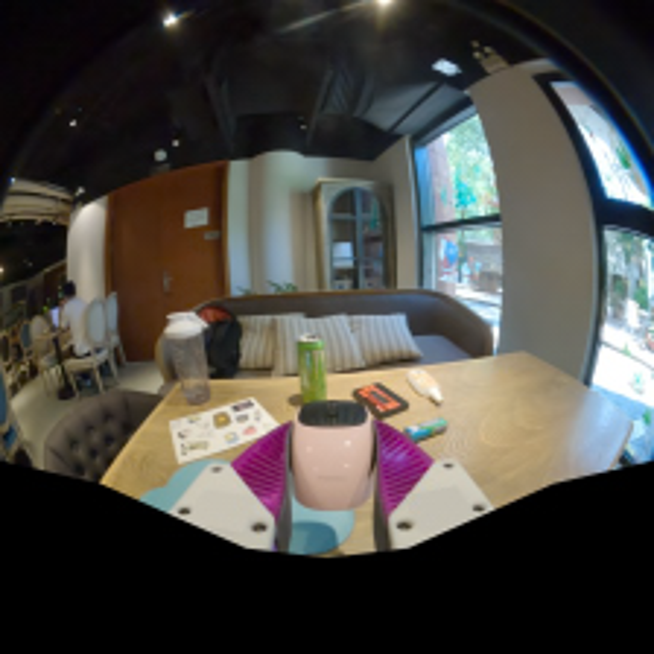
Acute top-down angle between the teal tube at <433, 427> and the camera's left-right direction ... 16°
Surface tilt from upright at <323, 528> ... 89°
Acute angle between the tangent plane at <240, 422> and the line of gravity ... 89°
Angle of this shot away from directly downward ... 74°
